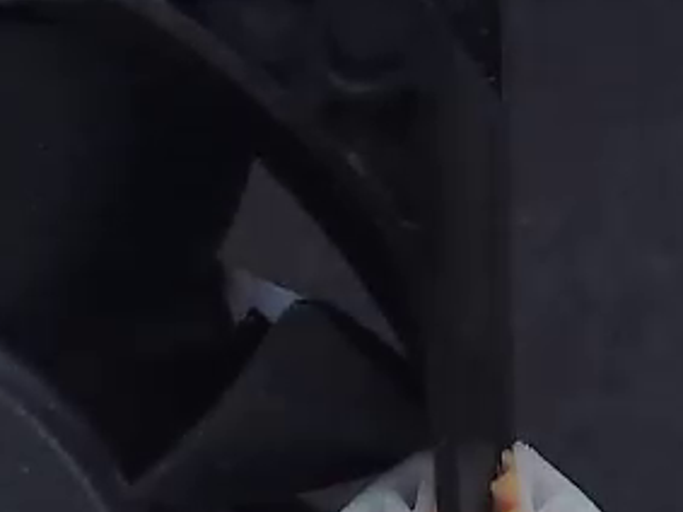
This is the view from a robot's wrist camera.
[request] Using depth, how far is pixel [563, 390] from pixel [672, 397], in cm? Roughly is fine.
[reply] Roughly 2 centimetres.
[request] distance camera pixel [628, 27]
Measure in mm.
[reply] Approximately 236 millimetres.
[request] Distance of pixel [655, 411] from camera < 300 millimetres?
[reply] Yes
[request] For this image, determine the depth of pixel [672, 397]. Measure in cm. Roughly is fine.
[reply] Looks like 26 centimetres.
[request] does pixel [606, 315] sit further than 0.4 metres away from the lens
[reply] No
